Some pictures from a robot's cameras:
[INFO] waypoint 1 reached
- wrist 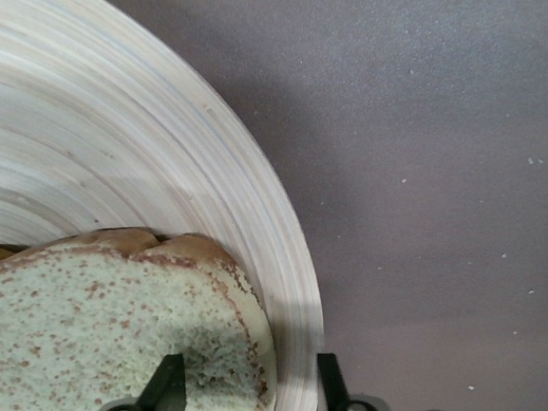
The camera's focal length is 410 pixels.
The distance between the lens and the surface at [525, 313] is 0.210 m.
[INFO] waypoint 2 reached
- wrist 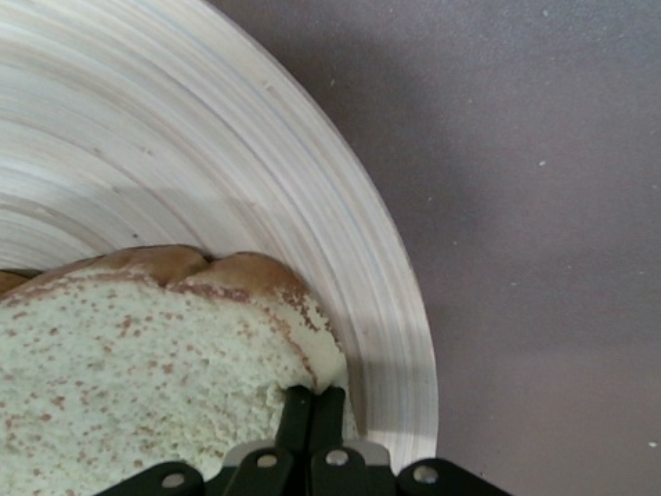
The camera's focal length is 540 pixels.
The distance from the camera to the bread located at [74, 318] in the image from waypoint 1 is 0.150 m.
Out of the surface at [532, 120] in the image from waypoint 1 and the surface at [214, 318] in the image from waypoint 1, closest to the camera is the surface at [214, 318] in the image from waypoint 1.
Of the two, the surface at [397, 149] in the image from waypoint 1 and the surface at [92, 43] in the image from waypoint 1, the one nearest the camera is the surface at [92, 43] in the image from waypoint 1.
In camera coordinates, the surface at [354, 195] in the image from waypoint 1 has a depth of 0.189 m.
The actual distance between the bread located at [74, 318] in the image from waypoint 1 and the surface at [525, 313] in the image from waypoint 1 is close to 0.216 m.
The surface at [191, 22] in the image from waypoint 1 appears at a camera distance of 0.166 m.
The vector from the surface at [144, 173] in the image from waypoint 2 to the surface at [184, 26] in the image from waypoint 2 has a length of 0.045 m.
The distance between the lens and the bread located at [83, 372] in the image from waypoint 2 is 0.161 m.
